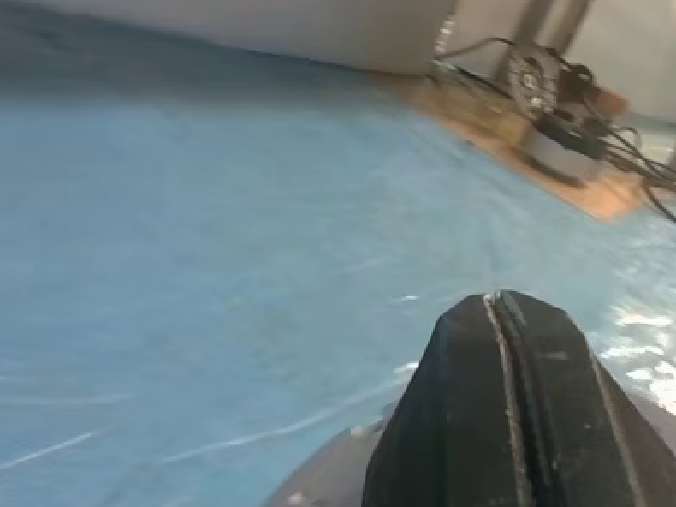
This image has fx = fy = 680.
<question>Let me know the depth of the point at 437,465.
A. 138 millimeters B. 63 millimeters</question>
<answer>B</answer>
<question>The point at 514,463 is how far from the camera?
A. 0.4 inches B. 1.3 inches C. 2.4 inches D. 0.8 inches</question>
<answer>C</answer>
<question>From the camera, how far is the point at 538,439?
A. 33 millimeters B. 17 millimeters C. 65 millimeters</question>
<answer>C</answer>
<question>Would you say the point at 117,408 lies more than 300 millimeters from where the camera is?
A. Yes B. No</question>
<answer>B</answer>
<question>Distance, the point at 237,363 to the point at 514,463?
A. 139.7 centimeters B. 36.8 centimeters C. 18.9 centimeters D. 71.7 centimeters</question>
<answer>C</answer>
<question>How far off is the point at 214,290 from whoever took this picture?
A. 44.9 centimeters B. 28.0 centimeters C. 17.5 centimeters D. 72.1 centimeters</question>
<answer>B</answer>
